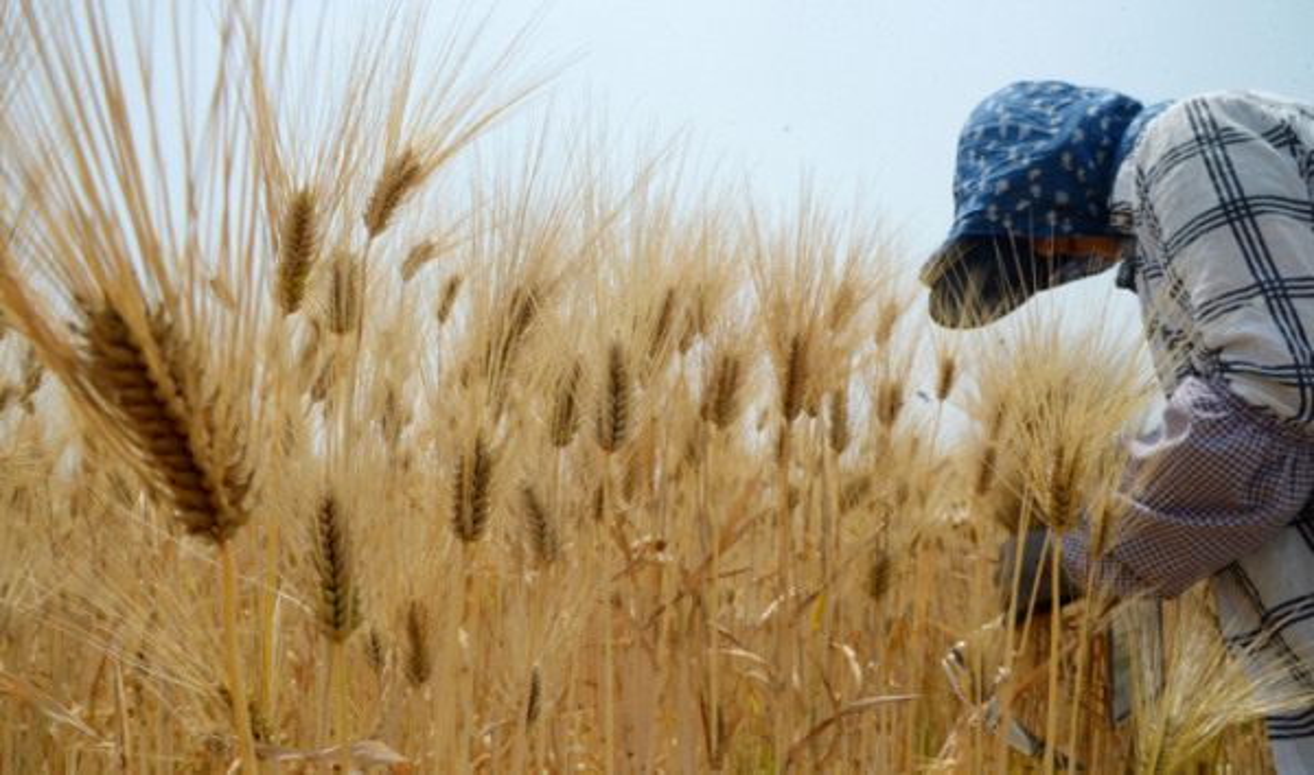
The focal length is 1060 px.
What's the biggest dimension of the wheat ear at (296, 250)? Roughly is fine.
6 cm.
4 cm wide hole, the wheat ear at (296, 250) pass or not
Yes.
